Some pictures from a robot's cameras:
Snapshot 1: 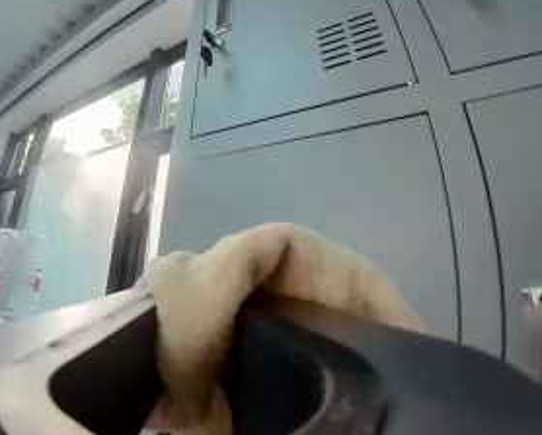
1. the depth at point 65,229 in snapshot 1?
Point 65,229 in snapshot 1 sits about 1.71 m away.
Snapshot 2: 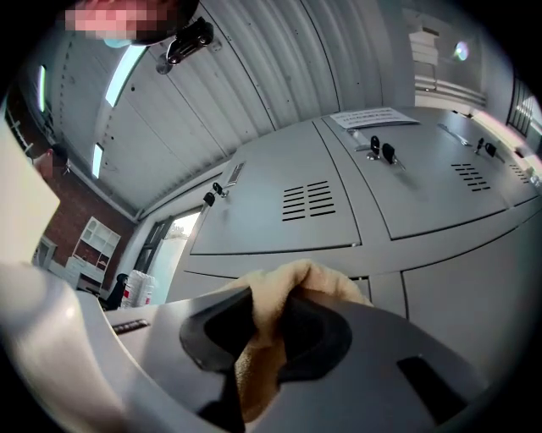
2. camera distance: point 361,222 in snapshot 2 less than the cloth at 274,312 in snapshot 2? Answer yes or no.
no
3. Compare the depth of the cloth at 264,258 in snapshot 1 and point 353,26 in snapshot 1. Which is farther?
Looks like point 353,26 in snapshot 1.
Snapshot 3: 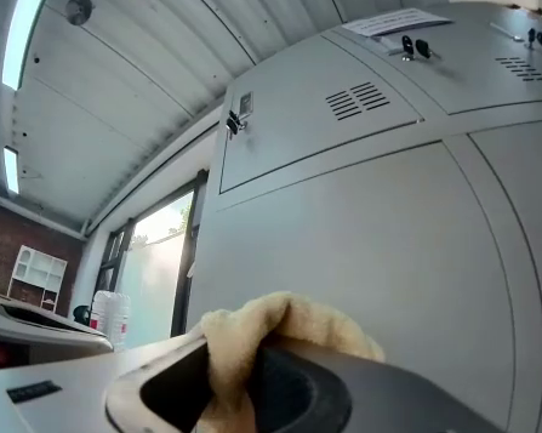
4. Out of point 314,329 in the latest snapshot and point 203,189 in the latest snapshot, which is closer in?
It looks like point 314,329 in the latest snapshot is nearer.
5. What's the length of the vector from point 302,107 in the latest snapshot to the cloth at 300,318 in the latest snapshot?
Best guess: 0.27 m.
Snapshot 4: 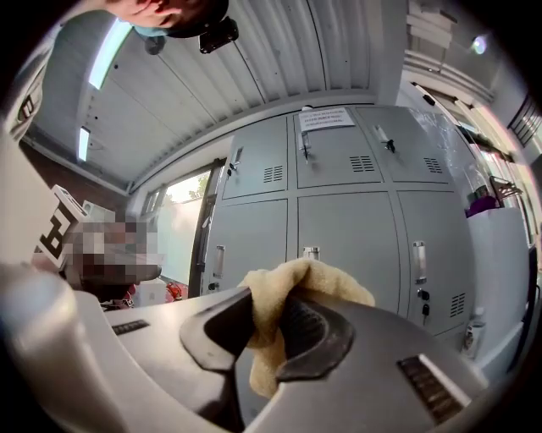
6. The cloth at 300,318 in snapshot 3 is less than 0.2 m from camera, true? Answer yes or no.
yes
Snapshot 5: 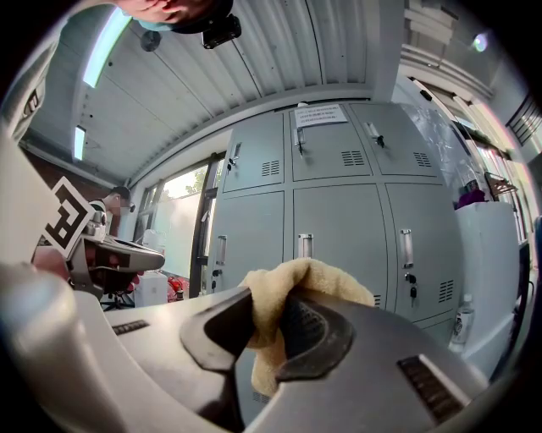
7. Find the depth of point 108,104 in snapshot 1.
The camera is 1.81 m from point 108,104 in snapshot 1.
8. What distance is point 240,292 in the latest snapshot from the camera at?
0.08 m, roughly.
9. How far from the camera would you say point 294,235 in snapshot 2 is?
The depth is 0.14 m.
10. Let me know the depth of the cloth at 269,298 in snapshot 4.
0.08 m.
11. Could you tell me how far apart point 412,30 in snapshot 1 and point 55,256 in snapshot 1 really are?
Around 2.20 m, point to point.
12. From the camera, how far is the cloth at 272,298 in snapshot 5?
The camera is 0.08 m from the cloth at 272,298 in snapshot 5.
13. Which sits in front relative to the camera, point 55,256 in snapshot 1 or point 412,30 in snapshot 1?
Pretty sure it's point 412,30 in snapshot 1.
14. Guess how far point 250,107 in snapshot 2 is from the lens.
1.08 m, roughly.
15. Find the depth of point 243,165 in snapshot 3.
I'd estimate 0.25 m.
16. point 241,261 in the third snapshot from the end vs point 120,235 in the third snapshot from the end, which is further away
Point 120,235 in the third snapshot from the end is further away.
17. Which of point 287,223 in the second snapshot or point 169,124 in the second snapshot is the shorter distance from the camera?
That would be point 287,223 in the second snapshot.
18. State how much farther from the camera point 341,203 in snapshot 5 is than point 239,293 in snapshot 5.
Roughly 0.26 m farther from the camera.
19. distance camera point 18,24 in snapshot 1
1.38 m, roughly.
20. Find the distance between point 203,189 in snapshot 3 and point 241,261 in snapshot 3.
It's about 1.59 m.
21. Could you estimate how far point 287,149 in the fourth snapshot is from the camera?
Looks like 0.44 m.
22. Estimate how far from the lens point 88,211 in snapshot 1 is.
It's about 1.62 m away.
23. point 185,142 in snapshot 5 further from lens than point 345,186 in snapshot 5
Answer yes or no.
yes
